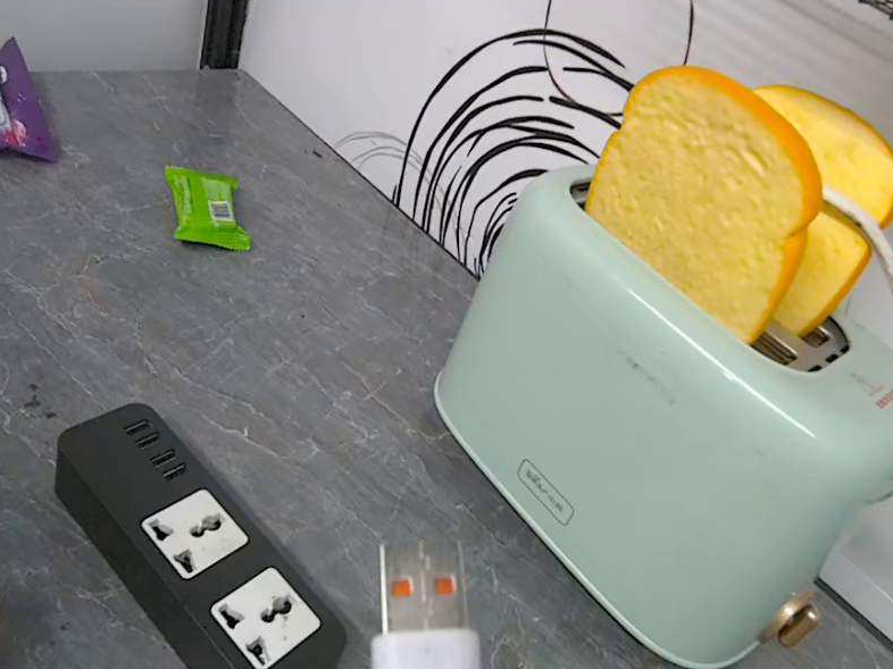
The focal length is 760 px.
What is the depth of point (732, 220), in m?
0.333
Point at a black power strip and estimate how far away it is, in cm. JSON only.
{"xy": [230, 603], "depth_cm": 31.8}
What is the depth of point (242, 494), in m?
0.398
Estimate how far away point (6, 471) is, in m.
0.363
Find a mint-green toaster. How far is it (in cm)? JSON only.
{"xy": [692, 457], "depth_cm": 34.4}
